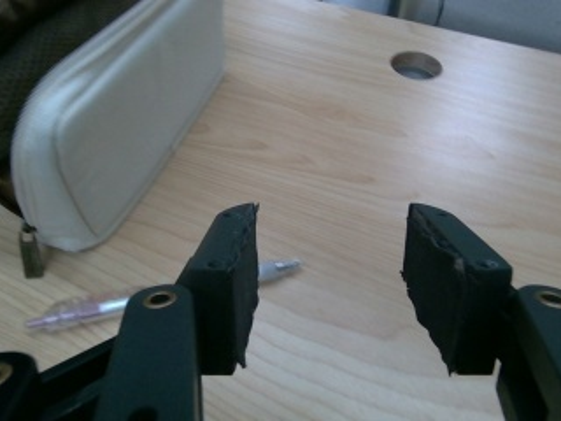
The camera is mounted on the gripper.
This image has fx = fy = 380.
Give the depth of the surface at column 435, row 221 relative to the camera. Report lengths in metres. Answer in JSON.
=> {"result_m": 0.087}
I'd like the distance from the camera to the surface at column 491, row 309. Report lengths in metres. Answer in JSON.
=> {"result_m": 0.069}
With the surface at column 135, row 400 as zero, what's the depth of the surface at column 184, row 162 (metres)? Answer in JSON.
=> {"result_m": 0.234}
